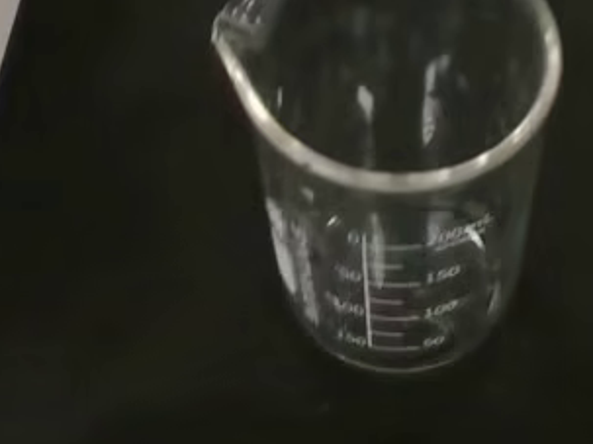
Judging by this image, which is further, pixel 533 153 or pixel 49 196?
pixel 49 196

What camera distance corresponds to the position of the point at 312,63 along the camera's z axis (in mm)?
274

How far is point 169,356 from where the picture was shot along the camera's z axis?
31.6cm

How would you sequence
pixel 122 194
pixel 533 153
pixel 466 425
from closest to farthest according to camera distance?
pixel 533 153 → pixel 466 425 → pixel 122 194

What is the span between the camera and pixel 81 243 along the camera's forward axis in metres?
0.335

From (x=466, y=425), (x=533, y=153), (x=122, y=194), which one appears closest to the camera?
(x=533, y=153)

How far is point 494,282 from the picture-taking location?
0.938ft

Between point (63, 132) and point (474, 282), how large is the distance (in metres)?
0.141

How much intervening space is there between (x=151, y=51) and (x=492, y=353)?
0.142m

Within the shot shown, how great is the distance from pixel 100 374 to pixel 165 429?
0.023m

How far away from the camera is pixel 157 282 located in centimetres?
32.7

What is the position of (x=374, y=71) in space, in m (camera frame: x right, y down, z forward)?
(0.019, -0.036, 0.285)

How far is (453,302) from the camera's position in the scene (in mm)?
281

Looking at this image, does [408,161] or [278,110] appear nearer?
[278,110]

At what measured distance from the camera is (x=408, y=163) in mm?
308

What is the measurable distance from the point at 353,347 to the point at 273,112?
0.228 feet

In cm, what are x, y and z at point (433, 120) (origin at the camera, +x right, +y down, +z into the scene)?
(3.4, -2.5, 29.5)

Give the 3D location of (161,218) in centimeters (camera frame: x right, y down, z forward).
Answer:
(-3.8, -0.1, 33.8)

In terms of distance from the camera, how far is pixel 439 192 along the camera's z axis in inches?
9.11

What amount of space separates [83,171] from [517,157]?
0.153 meters

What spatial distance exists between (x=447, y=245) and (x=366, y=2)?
0.195ft

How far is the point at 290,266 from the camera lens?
28.8cm

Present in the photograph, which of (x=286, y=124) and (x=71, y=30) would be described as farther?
(x=71, y=30)
